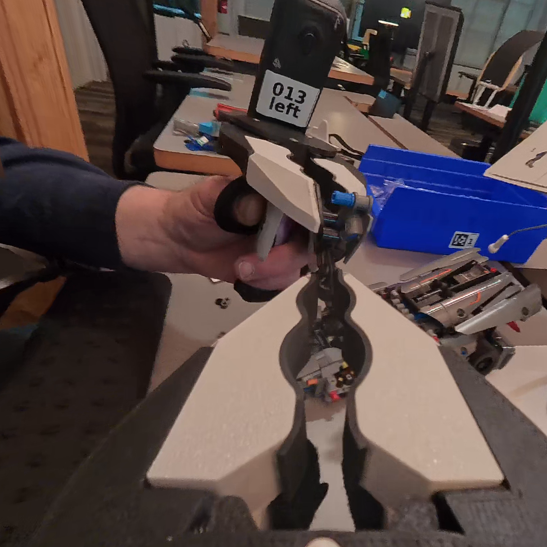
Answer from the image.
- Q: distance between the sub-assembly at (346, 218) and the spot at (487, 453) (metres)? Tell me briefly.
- 0.109 meters or so.
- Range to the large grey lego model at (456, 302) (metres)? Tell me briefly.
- Estimated at 0.320 meters.
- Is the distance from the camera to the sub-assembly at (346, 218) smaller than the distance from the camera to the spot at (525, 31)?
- yep
